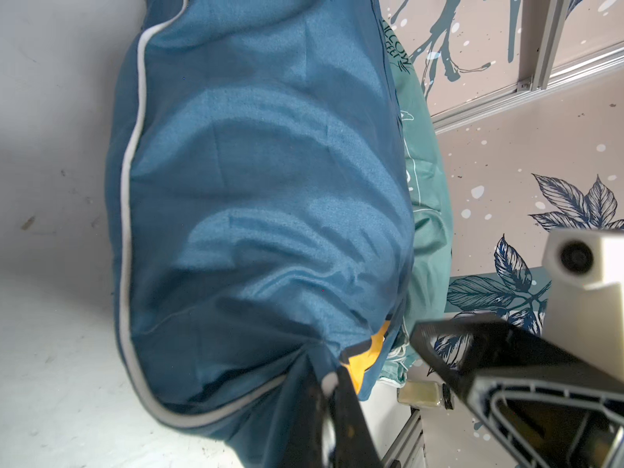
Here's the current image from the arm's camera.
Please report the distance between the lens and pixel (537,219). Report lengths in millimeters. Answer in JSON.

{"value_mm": 589}

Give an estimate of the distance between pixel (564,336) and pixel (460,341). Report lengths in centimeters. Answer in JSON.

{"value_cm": 6}

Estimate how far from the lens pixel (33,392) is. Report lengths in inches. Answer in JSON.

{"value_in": 5}

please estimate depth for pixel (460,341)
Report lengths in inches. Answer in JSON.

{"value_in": 6}

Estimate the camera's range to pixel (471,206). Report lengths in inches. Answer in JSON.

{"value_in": 27}

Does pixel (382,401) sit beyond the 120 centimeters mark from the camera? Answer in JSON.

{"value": false}

